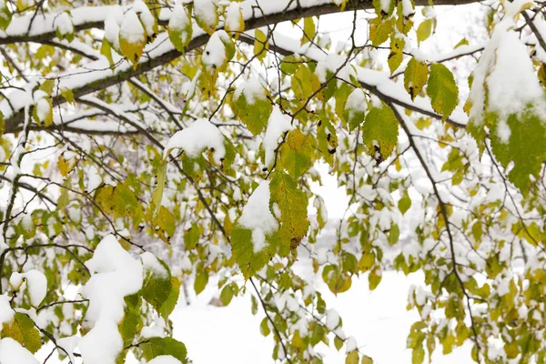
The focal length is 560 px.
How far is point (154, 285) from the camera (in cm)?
58.3
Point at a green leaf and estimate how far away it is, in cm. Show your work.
Position in the image: (289, 208)
Opposite edges: (281, 171), (297, 246)
Apparent span = sqrt((297 - 281)**2 + (246 - 171)**2) = 77 px
Actual span ~ 6.7 cm
Depth = focal length * actual span / apparent span = 560 * 6.7 / 77 = 48.7 cm
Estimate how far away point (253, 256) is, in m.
0.502
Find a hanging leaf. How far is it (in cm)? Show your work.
Position in the image: (380, 132)
Opposite edges: (379, 161), (383, 105)
Apparent span = sqrt((383 - 379)**2 + (161 - 105)**2) = 56 px
Actual span ~ 5.8 cm
Depth = focal length * actual span / apparent span = 560 * 5.8 / 56 = 58.0 cm
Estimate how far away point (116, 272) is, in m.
0.527
